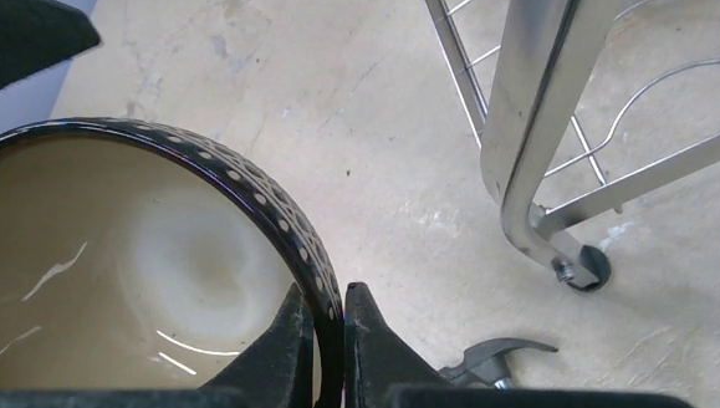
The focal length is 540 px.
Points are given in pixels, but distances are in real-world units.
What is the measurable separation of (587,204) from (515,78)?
12.5 cm

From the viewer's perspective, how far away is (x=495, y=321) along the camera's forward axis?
301 mm

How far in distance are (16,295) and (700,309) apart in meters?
0.275

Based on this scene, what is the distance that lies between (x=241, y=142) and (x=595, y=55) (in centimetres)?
38.7

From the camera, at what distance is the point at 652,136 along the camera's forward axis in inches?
11.03

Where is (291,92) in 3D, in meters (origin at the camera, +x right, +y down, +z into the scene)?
(-0.055, -0.088, 0.436)

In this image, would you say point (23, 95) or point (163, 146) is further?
point (23, 95)

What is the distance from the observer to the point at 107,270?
154 mm

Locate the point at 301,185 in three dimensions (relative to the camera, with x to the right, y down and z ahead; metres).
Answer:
(-0.044, -0.013, 0.407)

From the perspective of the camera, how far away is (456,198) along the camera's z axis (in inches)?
13.10

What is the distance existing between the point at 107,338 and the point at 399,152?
24.3 cm

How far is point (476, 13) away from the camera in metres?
0.357

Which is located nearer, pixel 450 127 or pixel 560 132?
pixel 560 132

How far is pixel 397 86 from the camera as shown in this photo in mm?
379

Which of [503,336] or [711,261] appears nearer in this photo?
[711,261]

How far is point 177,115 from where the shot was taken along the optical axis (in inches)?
20.47

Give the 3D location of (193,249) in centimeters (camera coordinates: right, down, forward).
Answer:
(-4.8, 1.3, 15.1)

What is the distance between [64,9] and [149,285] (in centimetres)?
10.2

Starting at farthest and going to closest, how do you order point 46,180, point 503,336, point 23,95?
point 23,95, point 503,336, point 46,180

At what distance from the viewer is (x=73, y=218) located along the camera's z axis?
14.4 cm

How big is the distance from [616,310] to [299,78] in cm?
28.6

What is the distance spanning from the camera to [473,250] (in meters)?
0.319

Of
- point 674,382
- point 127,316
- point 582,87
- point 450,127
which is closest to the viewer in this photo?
point 582,87
